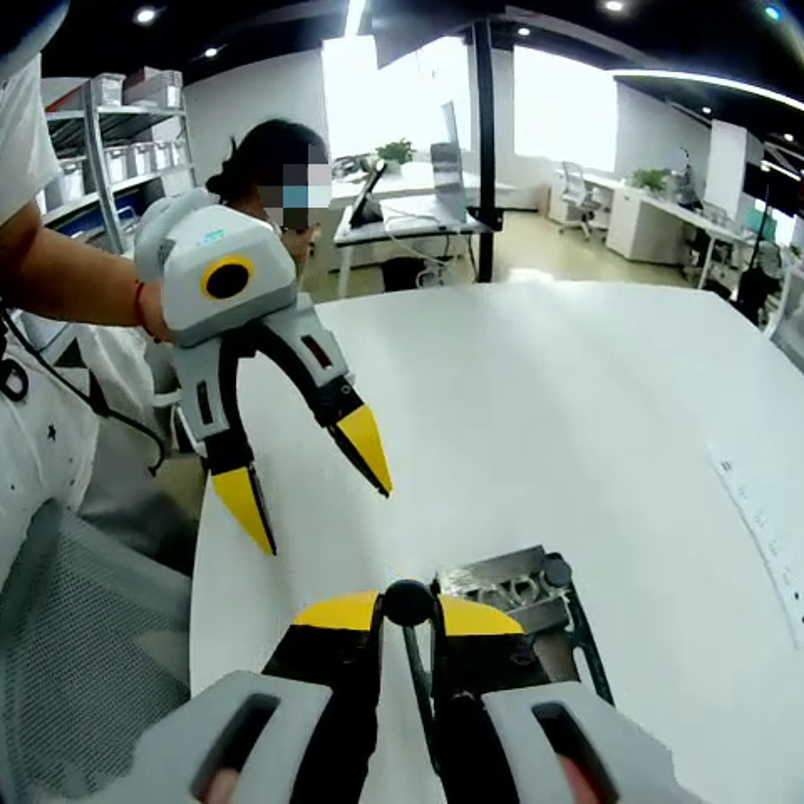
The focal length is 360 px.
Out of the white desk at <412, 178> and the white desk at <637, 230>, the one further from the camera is the white desk at <637, 230>.
